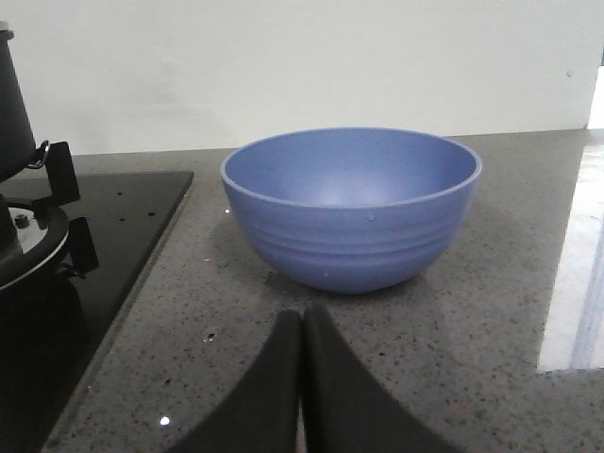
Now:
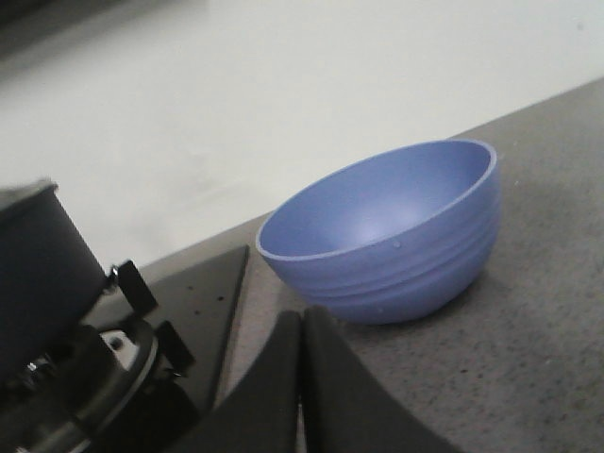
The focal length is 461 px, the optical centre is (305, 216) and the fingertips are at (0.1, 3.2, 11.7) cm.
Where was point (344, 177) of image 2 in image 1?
[325, 137]
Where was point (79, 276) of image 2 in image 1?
[9, 136]
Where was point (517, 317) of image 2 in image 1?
[443, 321]
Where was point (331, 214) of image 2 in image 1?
[299, 169]
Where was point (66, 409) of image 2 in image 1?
out of view
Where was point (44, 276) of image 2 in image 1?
out of view
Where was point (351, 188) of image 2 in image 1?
[328, 149]
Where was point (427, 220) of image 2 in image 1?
[404, 203]
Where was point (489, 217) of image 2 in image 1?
[455, 221]
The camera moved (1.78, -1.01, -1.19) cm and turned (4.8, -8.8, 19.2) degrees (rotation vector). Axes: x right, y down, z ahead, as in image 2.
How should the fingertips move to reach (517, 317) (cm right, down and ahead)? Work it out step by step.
Match in image 1: (443, 321)
Lens distortion: small
Corrected for the turn = (443, 321) rotated by (-4.8, 8.8, -19.2) degrees = (564, 302)
Disparity in x = 564 - 517 = 47 px
Pixels from centre = 564 - 305 = 259 px
Depth = (focal length * move right - pixels from centre * move ahead) / disparity = (461 * 1.78 - 259 * (-1.19)) / 47 = (820.58 - (-308.21)) / 47 = 1128.79 / 47 = 24.0 cm
Right of the camera = (x - centre x) * depth / focal length = (517 - 305) * 24.0 / 461 = 11.0 cm
Down from the camera = (y - centre y) * depth / focal length = (317 - 216) * 24.0 / 461 = 5.3 cm
From the fingertips = (right, down, depth) - fingertips = (11.0, 5.3, 24.0) - (0.1, 3.2, 11.7) = (10.9, 2.1, 12.3) cm
If I closed now, would that point be between the fingertips? no
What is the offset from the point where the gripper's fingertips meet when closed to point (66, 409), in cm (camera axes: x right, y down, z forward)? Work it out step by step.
Match in image 1: out of view, so can't triangulate
Depth by eye ~ 30.5 cm
Right of the camera ~ -15.6 cm
Down from the camera ~ 12.6 cm
From the fingertips = (right, down, depth) - fingertips = (-15.6, 12.6, 30.5) - (0.1, 3.2, 11.7) = (-15.7, 9.4, 18.8) cm
If I closed now, would that point be between the fingertips? no
